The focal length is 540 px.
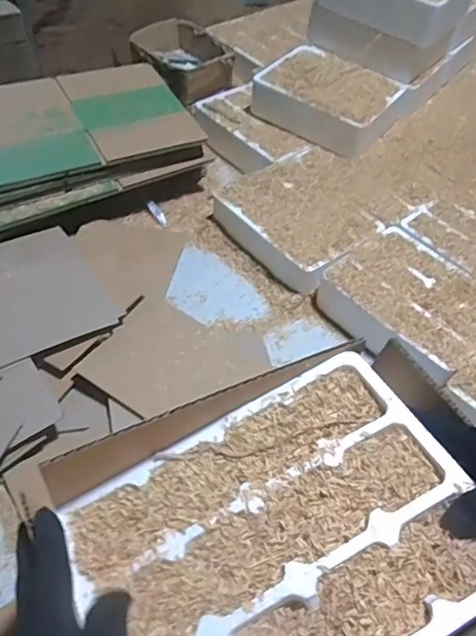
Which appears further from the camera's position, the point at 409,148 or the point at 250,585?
the point at 409,148

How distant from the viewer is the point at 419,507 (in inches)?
12.71

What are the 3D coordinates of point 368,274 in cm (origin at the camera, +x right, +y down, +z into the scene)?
(19.8, -6.5, 82.3)

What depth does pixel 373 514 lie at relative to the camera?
0.32 meters

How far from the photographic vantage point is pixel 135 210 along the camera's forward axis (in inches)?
38.39

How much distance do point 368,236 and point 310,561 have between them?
2.130 ft

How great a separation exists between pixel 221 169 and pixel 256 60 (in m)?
0.31

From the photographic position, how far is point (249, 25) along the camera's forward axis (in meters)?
1.31

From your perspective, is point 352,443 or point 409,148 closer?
point 352,443

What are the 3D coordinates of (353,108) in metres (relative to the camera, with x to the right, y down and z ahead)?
(0.206, -0.370, 0.991)

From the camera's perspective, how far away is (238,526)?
12.94 inches

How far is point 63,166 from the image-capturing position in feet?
2.87

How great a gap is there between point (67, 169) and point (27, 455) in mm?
437

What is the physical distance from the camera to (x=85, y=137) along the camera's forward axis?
0.92m

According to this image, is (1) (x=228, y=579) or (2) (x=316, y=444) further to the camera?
(2) (x=316, y=444)

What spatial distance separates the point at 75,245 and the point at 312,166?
1.423 ft

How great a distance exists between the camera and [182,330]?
2.590 feet

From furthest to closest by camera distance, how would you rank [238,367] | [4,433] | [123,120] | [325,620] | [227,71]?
1. [227,71]
2. [123,120]
3. [238,367]
4. [4,433]
5. [325,620]

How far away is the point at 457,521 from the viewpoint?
0.31 m

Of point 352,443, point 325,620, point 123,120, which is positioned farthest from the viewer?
point 123,120

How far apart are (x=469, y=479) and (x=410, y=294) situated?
1.661ft

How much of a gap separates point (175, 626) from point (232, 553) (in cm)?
5.1

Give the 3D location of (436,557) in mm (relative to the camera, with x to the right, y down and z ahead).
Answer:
(116, 140, 305)
